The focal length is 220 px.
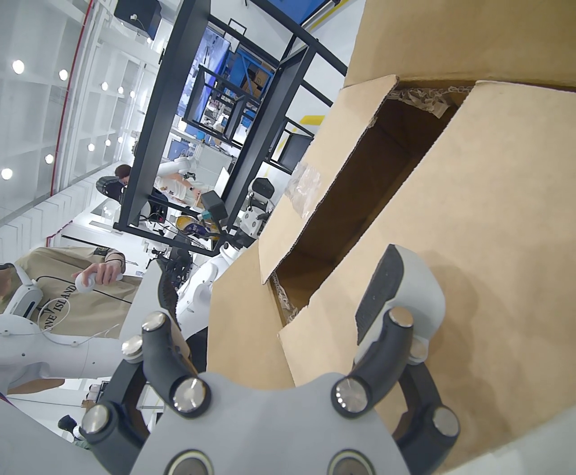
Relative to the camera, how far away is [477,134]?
0.11 metres

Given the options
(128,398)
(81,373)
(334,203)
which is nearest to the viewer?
(128,398)

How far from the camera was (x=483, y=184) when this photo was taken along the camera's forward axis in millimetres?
100

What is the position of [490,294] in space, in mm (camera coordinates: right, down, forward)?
(90, 24, 87)

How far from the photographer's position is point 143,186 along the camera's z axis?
77.5cm

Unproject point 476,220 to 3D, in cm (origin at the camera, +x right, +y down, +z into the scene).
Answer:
(9.5, -0.9, 9.9)

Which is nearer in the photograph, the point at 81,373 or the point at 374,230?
the point at 374,230

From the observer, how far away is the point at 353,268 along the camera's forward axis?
0.504ft

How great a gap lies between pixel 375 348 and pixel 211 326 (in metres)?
0.27

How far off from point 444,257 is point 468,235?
0.049 feet

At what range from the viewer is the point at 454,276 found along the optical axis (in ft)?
0.33

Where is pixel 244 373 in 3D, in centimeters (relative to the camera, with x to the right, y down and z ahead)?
(-3.6, 13.4, 21.5)

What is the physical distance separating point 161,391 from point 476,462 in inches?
4.62

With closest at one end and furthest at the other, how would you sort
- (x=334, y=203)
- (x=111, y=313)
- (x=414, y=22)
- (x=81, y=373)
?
1. (x=414, y=22)
2. (x=334, y=203)
3. (x=81, y=373)
4. (x=111, y=313)

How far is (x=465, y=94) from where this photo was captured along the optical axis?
0.13 metres

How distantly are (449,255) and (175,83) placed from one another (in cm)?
87.3

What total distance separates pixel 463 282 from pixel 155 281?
144 mm

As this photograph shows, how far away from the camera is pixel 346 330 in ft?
0.47

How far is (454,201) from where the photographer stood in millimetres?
110

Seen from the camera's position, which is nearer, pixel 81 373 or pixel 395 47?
pixel 395 47

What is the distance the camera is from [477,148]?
0.352 feet

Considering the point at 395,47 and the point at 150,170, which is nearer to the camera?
the point at 395,47

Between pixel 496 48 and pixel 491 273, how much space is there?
12.9 centimetres
